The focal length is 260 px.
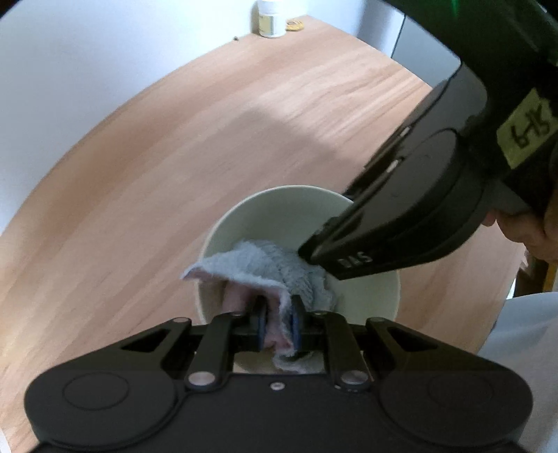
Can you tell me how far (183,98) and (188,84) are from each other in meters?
0.02

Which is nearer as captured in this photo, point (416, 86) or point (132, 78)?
point (132, 78)

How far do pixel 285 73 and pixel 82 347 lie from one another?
0.39 meters

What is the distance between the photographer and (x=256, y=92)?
270mm

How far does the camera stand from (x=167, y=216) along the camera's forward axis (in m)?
0.23

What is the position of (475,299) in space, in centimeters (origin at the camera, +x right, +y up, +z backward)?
(21.3, -7.0, -21.4)

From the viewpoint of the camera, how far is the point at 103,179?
0.786 feet

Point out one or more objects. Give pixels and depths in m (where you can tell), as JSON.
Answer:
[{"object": "pale green bowl", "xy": [300, 209], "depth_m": 0.157}, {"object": "grey-blue cloth", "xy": [265, 264]}, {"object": "wooden table", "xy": [174, 156], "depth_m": 0.247}]

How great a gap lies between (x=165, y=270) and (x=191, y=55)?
11.14 inches

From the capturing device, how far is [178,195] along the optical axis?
0.24 meters

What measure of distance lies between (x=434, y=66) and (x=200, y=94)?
0.41m

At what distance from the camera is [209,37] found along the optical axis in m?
0.27

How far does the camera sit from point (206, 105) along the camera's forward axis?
0.868 feet

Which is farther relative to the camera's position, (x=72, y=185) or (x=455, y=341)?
(x=72, y=185)

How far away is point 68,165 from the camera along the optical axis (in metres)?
0.24

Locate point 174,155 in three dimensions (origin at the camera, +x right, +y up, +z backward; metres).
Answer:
(-0.106, 0.082, -0.247)

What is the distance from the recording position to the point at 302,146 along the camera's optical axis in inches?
9.92
